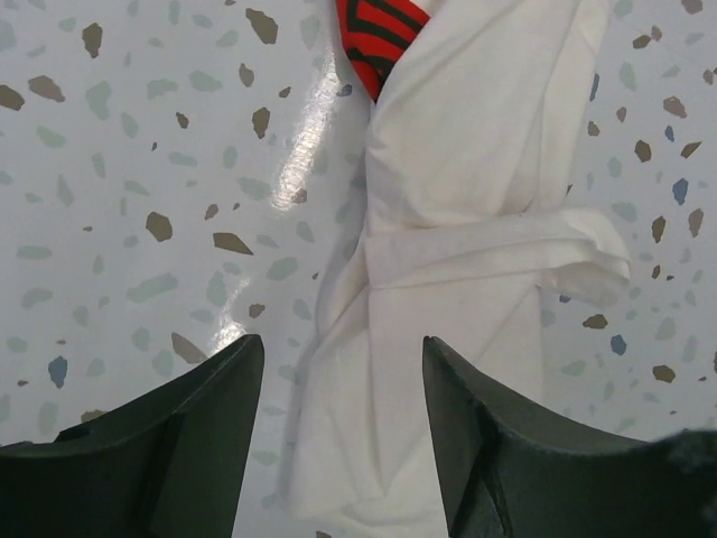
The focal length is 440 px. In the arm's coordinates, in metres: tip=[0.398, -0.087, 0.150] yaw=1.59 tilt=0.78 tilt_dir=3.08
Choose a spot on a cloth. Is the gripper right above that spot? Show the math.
Cloth: pixel (476, 120)
Going straight down, the gripper lands at: (332, 295)
Error right in the image ≈ 0.081 m
Error up in the image ≈ 0.104 m
Image right, in the arm's axes = (cos(yaw), sin(yaw)) = (cos(1.59), sin(1.59)) = (-0.019, 1.000)
Image up, in the arm's axes = (-sin(yaw), cos(yaw)) = (-1.000, -0.019)
Move = error right · image right + error up · image up = 0.081 · (-0.019, 1.000) + 0.104 · (-1.000, -0.019) = (-0.106, 0.079) m
Target = tip + move = (0.398, -0.087) + (-0.106, 0.079) = (0.292, -0.008) m
Distance to move = √((-0.106)² + 0.079²) = 0.132 m
Lined up (within 0.02 m)? 0.132 ≥ 0.02, so no
